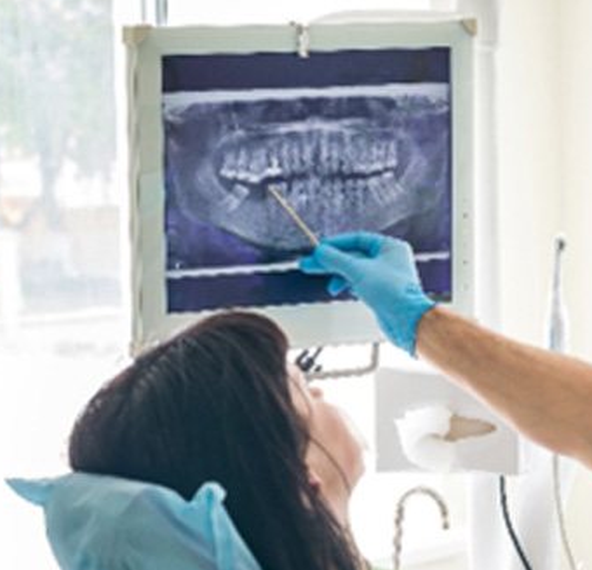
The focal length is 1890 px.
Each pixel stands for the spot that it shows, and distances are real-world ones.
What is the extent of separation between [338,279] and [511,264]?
1.45 metres

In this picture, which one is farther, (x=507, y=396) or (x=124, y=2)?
(x=124, y=2)

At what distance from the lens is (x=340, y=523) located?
1.80 m

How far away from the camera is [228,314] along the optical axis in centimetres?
186

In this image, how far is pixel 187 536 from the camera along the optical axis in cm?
163

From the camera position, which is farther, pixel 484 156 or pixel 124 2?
pixel 124 2

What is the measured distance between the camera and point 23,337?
337 cm

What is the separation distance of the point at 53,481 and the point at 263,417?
0.20 metres

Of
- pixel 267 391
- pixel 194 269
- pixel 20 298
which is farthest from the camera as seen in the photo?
pixel 20 298

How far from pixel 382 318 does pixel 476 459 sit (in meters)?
0.23

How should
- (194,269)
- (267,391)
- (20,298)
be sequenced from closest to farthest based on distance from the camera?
1. (267,391)
2. (194,269)
3. (20,298)

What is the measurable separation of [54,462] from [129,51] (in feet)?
4.47

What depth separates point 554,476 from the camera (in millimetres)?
2403

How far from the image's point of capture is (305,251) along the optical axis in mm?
2254

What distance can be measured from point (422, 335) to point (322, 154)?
0.81 ft

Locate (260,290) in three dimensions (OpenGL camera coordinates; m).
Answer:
(-0.04, -0.01, -2.23)

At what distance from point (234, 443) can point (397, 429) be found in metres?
0.65

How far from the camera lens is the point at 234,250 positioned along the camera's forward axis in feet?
7.28

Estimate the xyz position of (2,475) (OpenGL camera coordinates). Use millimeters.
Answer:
(-515, -333, -3327)

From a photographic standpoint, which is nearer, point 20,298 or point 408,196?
point 408,196

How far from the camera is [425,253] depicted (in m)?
2.34

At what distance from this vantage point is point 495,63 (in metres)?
2.41

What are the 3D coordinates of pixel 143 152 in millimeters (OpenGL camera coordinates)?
(-173, 150, -2162)
